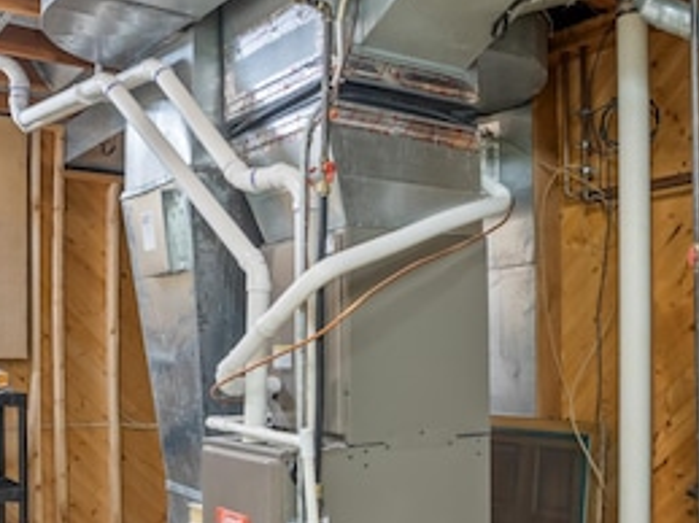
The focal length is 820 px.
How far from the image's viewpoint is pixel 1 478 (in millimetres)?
4356

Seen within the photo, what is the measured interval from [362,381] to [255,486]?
465mm

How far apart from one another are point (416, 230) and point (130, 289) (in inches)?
129

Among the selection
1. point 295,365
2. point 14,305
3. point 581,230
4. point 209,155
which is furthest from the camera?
point 14,305

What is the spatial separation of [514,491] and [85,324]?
2.91 meters

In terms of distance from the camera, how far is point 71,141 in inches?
190

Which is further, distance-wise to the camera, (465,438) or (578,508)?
(578,508)

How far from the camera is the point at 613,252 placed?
3.60 metres

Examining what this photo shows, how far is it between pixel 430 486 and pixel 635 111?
1.51 m

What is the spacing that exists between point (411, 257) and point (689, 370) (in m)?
1.33

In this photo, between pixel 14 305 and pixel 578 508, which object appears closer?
pixel 578 508

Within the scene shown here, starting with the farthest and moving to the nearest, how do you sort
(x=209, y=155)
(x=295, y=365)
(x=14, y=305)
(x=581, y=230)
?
1. (x=14, y=305)
2. (x=581, y=230)
3. (x=209, y=155)
4. (x=295, y=365)

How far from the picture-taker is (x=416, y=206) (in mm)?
2755

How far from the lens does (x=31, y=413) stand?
4.74 meters

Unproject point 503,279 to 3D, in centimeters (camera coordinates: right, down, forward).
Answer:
(69, 10, 384)

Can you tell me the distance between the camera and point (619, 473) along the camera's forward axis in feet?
10.4

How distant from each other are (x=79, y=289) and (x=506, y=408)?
2799 millimetres

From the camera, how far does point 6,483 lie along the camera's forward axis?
14.0ft

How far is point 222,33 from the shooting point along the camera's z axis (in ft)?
10.5

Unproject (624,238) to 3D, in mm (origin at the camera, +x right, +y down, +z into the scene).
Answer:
(966, -65, 3025)

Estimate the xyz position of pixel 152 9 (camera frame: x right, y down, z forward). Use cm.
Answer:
(-70, -87, 296)

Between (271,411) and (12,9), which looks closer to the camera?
(271,411)

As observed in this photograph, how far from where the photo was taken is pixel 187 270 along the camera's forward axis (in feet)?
10.1
